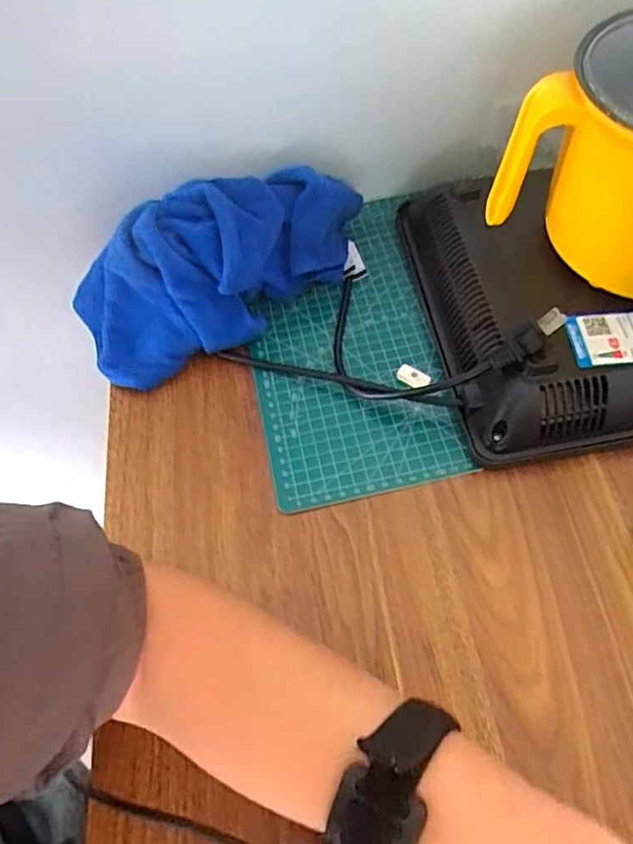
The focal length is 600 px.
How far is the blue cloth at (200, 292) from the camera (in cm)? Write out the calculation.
Edges: (85, 325), (360, 194)
True span ≈ 23.6 cm
Apparent span = √((360 − 85)² + (325 − 194)²) = 305 px
Depth = focal length × true span ÷ apparent span = 600 × 23.6 ÷ 305 = 46.4 cm
